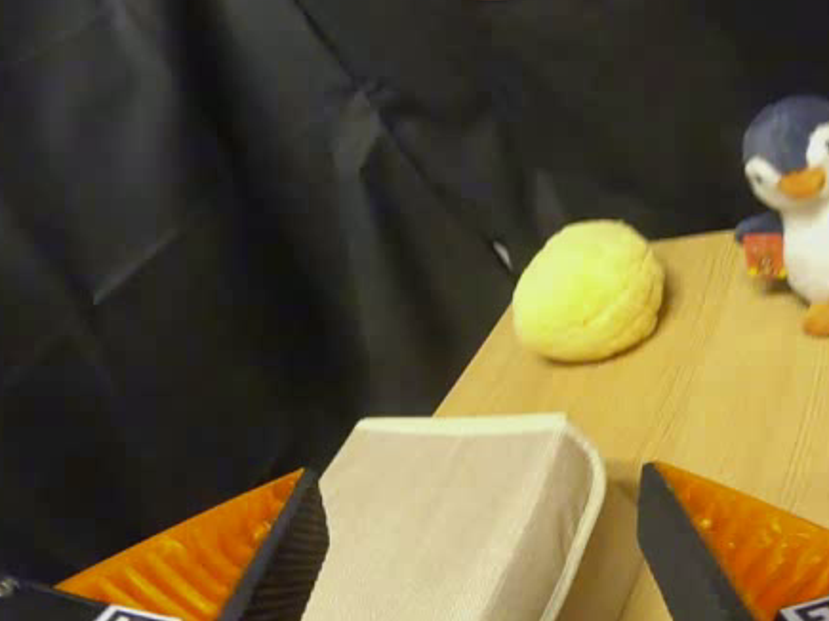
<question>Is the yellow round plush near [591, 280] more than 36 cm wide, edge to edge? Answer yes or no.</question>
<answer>no</answer>
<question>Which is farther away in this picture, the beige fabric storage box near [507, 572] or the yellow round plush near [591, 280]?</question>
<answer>the yellow round plush</answer>
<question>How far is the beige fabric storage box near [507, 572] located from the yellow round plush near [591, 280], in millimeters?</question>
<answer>377 mm</answer>
